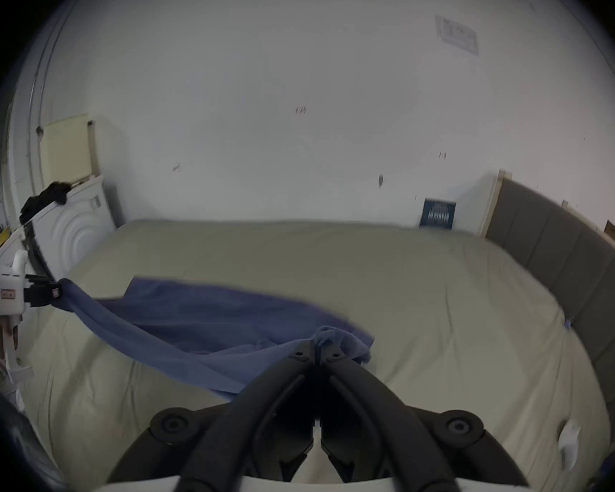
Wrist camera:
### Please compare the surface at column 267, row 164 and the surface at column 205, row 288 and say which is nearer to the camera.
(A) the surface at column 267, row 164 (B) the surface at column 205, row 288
(B)

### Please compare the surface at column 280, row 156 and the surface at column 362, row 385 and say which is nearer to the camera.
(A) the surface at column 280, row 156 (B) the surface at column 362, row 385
(B)

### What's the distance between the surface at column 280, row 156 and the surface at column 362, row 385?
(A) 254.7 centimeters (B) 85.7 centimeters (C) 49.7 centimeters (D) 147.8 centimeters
(B)

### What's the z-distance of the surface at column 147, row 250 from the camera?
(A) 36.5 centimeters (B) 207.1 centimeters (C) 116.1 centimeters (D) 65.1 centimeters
(D)

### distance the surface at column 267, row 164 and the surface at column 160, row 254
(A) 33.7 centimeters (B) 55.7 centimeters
(B)

